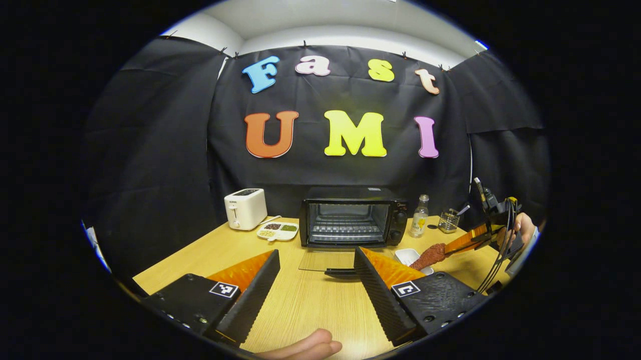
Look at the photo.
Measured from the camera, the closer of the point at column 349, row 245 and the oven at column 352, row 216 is the point at column 349, row 245.
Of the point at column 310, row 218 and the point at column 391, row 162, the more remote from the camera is the point at column 391, row 162.
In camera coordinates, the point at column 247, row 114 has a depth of 78.1 cm.
